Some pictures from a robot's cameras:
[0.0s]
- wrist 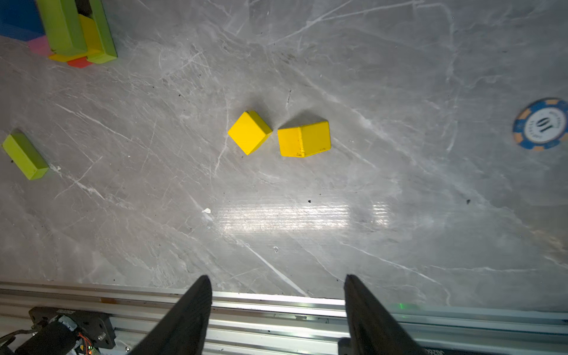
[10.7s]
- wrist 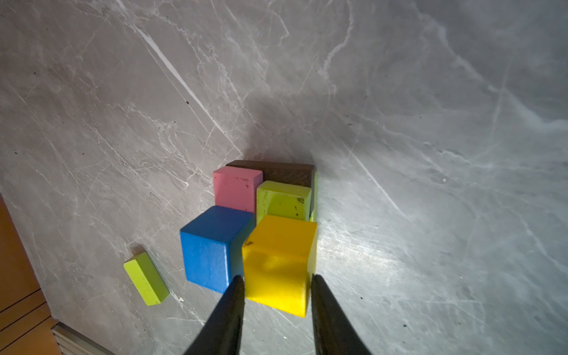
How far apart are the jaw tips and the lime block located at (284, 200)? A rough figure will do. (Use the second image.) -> The lime block located at (284, 200) is 4 cm away.
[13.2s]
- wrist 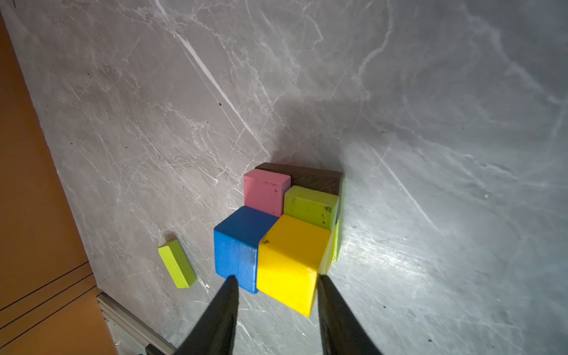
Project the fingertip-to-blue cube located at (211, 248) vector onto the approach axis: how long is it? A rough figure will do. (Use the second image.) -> 1 cm along the approach axis.
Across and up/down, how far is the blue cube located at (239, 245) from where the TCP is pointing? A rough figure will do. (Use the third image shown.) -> 2 cm left and 1 cm up, then it's aligned.
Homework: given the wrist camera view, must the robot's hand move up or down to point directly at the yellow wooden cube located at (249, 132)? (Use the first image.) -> It's up.
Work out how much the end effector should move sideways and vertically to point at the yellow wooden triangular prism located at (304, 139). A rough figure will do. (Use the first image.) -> It needs 3 cm right and 3 cm up.
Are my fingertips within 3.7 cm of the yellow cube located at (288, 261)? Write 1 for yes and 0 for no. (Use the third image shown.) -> 1
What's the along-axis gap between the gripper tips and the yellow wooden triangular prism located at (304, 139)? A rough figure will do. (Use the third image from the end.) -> Looks like 12 cm.
